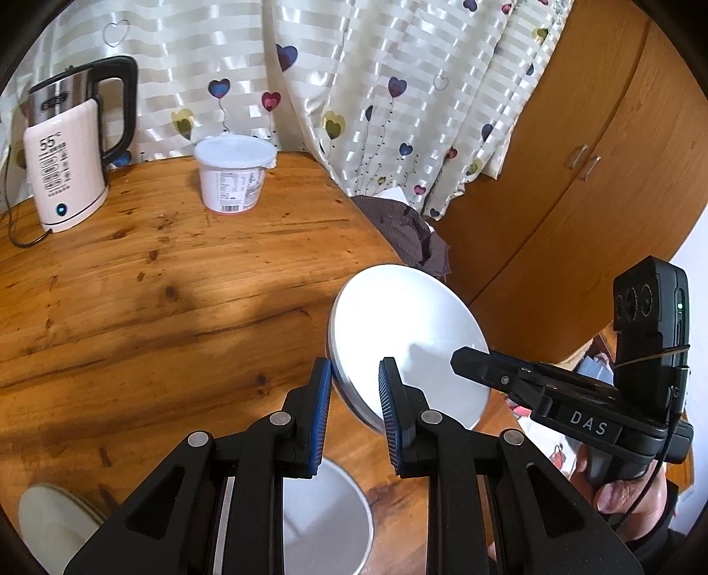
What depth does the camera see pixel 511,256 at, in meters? It's roughly 0.822 meters from the lens.
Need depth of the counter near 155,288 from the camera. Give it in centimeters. Around 24.2 centimeters.
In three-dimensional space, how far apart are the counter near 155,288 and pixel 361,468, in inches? My estimate is 11.0 inches.
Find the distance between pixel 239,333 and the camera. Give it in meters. Around 0.251 meters.
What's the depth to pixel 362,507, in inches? It's 5.4 inches away.
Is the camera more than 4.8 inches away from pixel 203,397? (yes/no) Yes
